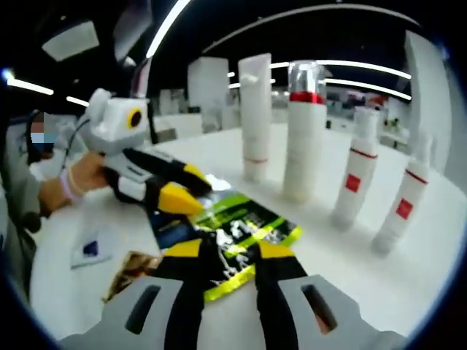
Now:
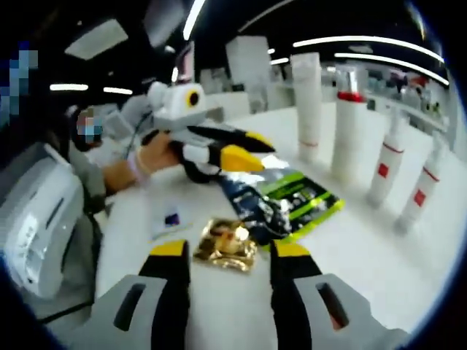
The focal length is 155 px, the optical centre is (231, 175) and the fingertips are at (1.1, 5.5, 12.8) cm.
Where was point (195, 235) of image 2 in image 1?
[111, 271]
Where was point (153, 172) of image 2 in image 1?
[87, 192]
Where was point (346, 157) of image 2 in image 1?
[303, 168]
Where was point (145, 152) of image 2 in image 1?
[76, 171]
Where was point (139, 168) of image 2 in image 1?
[71, 188]
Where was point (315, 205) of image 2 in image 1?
[264, 236]
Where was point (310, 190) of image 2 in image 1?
[256, 217]
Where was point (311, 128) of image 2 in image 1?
[259, 142]
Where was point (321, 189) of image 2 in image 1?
[271, 214]
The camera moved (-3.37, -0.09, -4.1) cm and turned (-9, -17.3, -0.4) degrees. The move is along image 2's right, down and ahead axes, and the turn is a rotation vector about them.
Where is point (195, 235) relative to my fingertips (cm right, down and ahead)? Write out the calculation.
Match in image 1: (111, 271)
Lens distortion: too large to triangulate
Estimated depth ≈ 17.1 cm
Right of the camera ≈ -4.3 cm
Down from the camera ≈ 7.1 cm
From the fingertips = (right, down, depth) − fingertips = (-4.3, 7.1, 17.1) − (1.1, 5.5, 12.8) = (-5.4, 1.6, 4.3) cm
Between the fingers? no
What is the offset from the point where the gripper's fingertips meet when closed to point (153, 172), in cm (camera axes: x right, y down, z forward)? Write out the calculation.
Match in image 1: (87, 192)
Lens distortion: too large to triangulate
Estimated depth ≈ 26.7 cm
Right of the camera ≈ -14.7 cm
Down from the camera ≈ -0.6 cm
From the fingertips = (right, down, depth) − fingertips = (-14.7, -0.6, 26.7) − (1.1, 5.5, 12.8) = (-15.8, -6.1, 13.9) cm
Between the fingers? no
